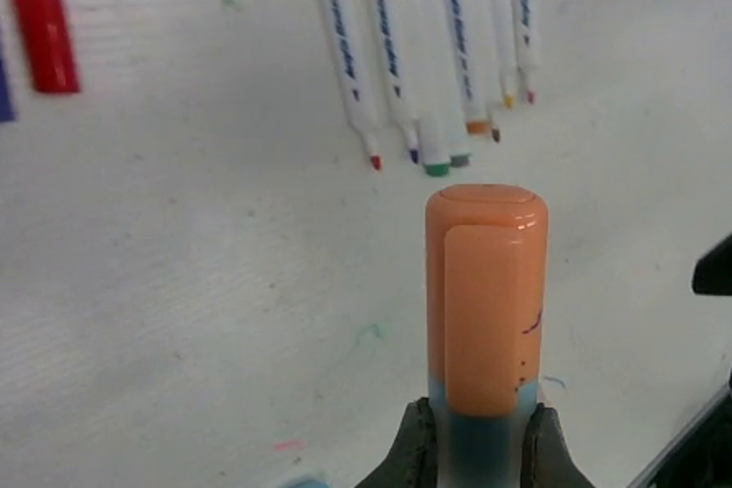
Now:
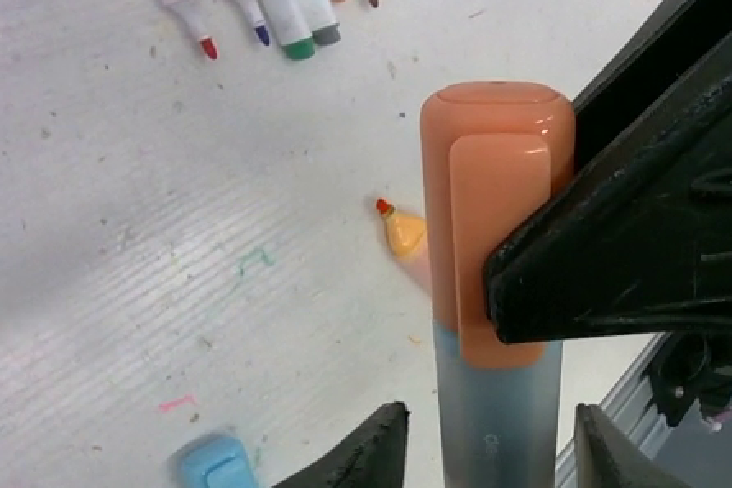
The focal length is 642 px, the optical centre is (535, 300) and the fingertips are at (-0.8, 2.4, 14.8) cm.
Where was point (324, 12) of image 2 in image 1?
[461, 143]
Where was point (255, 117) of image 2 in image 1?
[395, 218]
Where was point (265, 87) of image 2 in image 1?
[407, 195]
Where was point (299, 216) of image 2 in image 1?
[408, 301]
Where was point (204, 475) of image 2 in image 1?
out of view
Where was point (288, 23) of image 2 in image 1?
[433, 149]
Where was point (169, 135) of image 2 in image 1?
[332, 224]
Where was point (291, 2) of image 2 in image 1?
[439, 133]
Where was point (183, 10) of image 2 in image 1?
[365, 132]
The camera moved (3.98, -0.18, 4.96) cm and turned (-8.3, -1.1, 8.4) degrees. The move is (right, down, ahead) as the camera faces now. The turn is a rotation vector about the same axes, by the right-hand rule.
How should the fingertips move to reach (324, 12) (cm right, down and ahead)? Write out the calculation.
Match in image 1: (461, 143)
Lens distortion: small
Corrected for the turn = (461, 143) rotated by (8.3, 1.1, -8.4) degrees = (440, 53)
Disparity in x = 440 − 324 = 116 px
Pixels from centre = 440 − 535 = -95 px
Depth = (focal length × move right − pixels from centre × move ahead) / disparity = (642 × 3.98 − (-95) × 4.96) / 116 = (2555.16 − (-471.2)) / 116 = 3026.36 / 116 = 26.1 cm
Right of the camera ≈ -8.7 cm
Down from the camera ≈ -11.8 cm
Offset = (right, down, depth) − fingertips = (-8.7, -11.8, 26.1) − (-0.8, 2.4, 14.8) = (-7.9, -14.2, 11.3) cm
Between the fingers? no
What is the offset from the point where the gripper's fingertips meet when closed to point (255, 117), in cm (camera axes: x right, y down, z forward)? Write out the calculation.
Match in image 1: (395, 218)
Lens distortion: small
Corrected for the turn = (395, 218) rotated by (8.3, 1.1, -8.4) degrees = (387, 143)
Disparity in x = 387 − 255 = 132 px
Pixels from centre = 387 − 535 = -148 px
Depth = (focal length × move right − pixels from centre × move ahead) / disparity = (642 × 3.98 − (-148) × 4.96) / 132 = (2555.16 − (-734.08)) / 132 = 3289.24 / 132 = 24.9 cm
Right of the camera ≈ -11.0 cm
Down from the camera ≈ -7.2 cm
Offset = (right, down, depth) − fingertips = (-11.0, -7.2, 24.9) − (-0.8, 2.4, 14.8) = (-10.2, -9.6, 10.1) cm
Between the fingers? no
